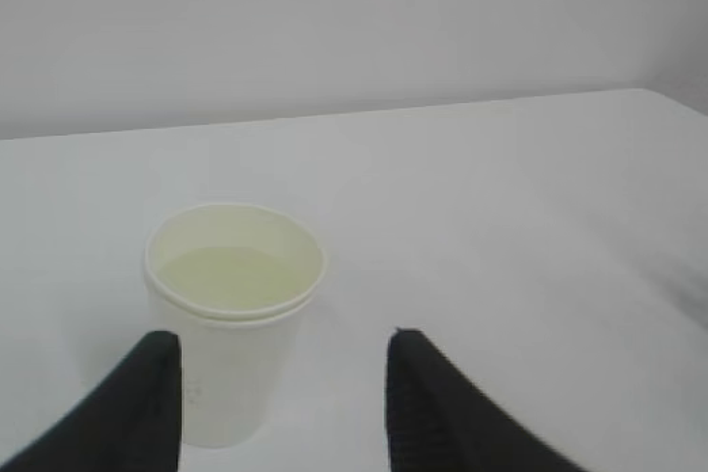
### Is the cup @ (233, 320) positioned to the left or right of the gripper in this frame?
The answer is left.

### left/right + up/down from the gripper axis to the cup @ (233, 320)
Move the gripper 17 millimeters to the left and 50 millimeters down.

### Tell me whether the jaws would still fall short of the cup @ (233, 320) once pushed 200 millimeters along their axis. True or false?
False

